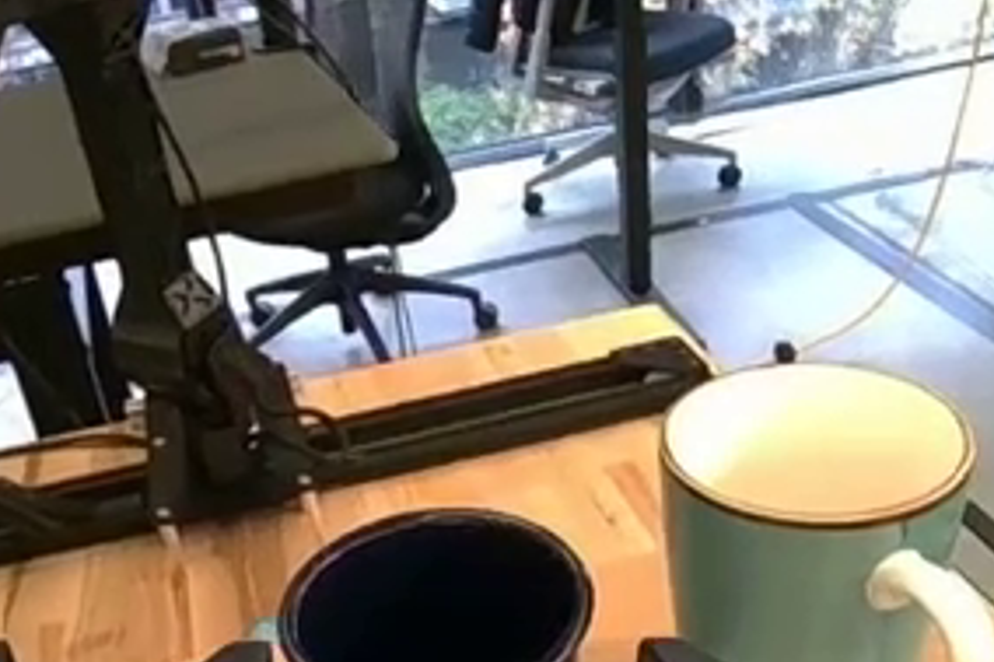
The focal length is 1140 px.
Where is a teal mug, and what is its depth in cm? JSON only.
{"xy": [817, 453], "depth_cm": 35.3}
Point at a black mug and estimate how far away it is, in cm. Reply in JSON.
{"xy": [435, 607], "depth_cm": 41.7}
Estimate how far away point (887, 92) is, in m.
4.206
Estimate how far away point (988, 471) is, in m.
2.298
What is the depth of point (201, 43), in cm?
156.1
